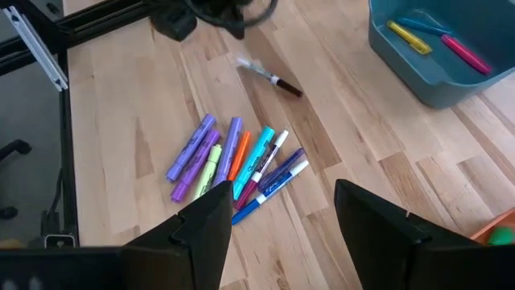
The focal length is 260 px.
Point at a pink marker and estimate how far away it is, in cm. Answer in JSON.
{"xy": [465, 53], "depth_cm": 39.7}
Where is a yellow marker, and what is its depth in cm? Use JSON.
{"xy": [417, 43], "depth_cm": 41.7}
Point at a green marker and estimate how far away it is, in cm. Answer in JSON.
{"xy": [210, 167], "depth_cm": 38.4}
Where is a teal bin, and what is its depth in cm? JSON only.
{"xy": [476, 20], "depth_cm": 38.6}
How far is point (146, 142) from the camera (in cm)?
43.5
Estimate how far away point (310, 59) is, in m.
0.451
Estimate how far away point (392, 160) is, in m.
0.363
